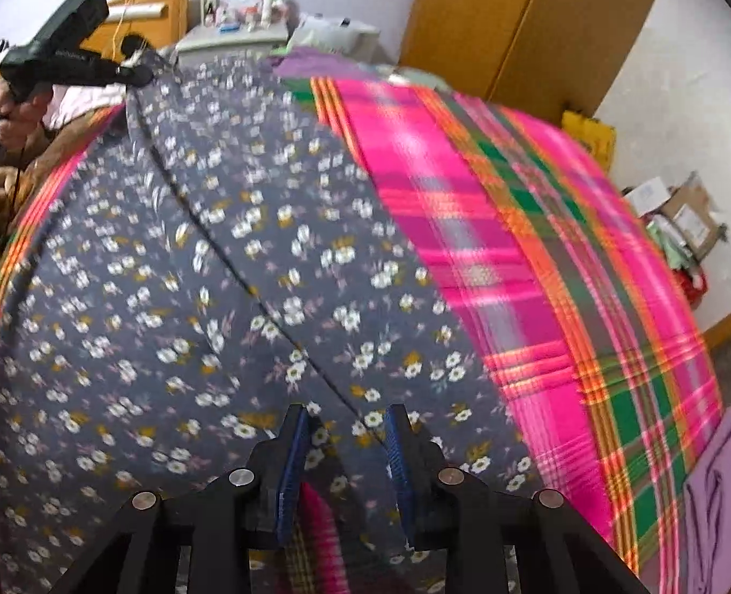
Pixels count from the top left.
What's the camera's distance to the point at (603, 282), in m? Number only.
0.235
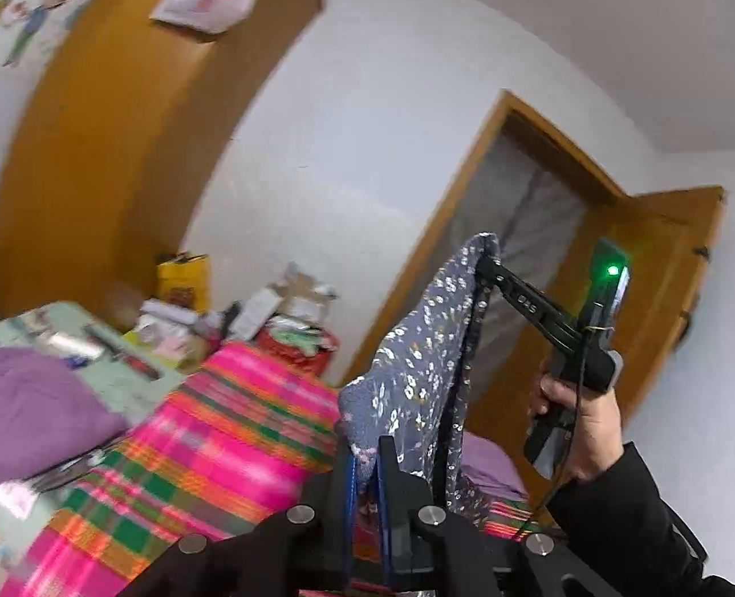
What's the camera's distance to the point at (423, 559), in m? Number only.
0.060
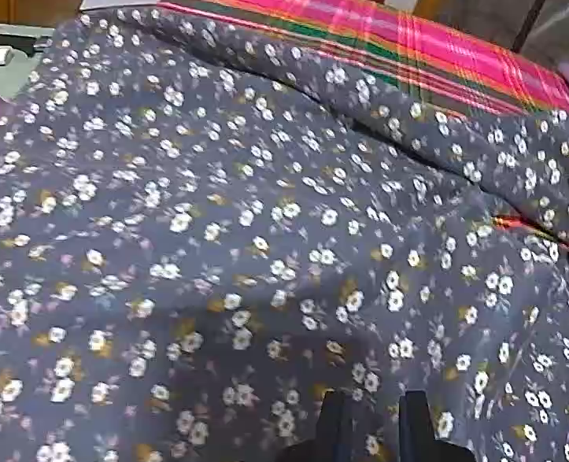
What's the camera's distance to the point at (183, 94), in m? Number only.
0.298
